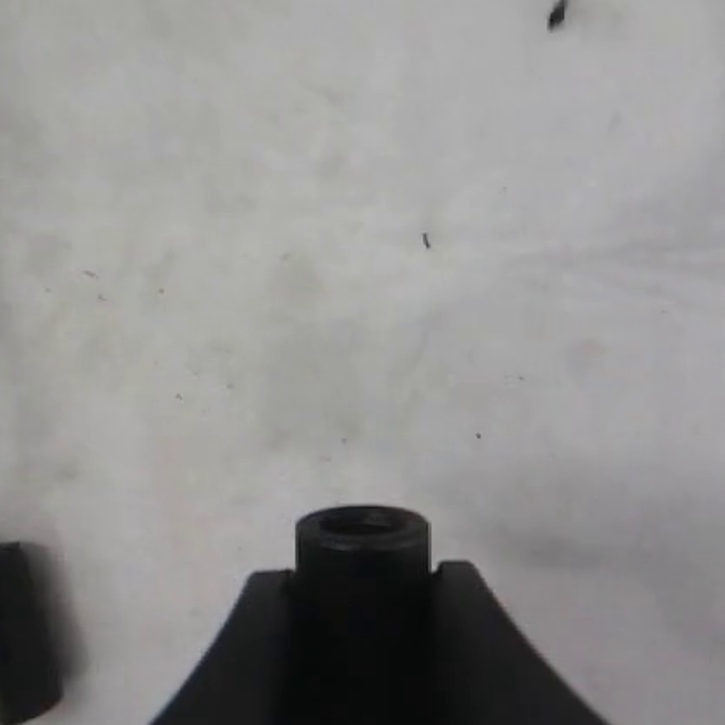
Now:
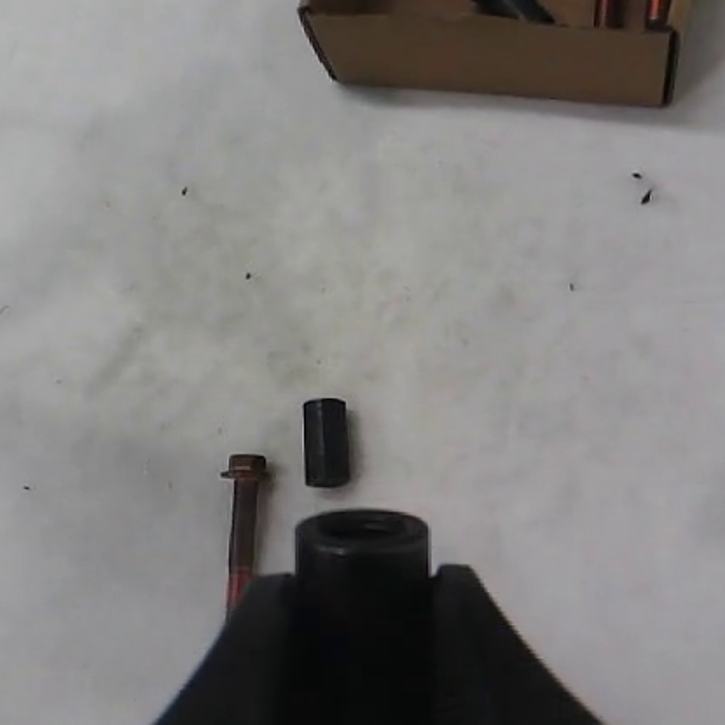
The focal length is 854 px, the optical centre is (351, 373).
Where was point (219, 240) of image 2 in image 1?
out of view
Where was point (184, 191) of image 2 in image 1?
out of view
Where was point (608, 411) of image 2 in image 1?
[548, 491]
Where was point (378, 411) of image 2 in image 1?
[87, 542]
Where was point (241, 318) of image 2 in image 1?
out of view
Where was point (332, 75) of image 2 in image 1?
out of view
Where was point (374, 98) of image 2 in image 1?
out of view
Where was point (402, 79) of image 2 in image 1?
out of view
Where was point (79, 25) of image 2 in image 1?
out of view
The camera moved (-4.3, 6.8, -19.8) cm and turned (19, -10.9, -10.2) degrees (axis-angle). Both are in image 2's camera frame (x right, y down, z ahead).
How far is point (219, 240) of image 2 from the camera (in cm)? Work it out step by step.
In image 1: out of view, so can't triangulate
Depth ≈ 40.3 cm
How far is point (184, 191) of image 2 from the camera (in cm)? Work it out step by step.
In image 1: out of view, so can't triangulate
Depth ≈ 41.6 cm
